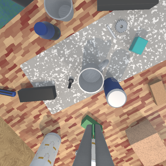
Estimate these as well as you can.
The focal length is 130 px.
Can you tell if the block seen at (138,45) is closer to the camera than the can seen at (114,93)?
no
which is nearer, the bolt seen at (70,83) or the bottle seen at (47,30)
bottle
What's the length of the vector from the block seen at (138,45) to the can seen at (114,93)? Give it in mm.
169
